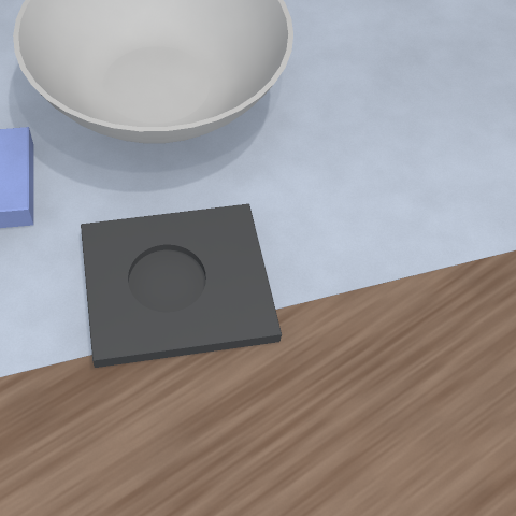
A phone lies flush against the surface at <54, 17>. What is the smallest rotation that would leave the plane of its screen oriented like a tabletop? approximately 59°
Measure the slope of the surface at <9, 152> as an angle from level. approximately 0°
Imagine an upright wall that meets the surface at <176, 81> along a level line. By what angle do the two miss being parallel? approximately 90°
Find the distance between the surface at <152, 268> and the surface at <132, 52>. approximately 0.162 metres
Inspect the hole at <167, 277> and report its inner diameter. approximately 0.040 metres
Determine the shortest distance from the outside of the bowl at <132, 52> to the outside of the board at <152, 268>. approximately 0.038 metres
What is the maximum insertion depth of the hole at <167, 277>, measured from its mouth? approximately 0.005 metres
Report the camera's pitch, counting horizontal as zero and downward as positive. approximately 58°
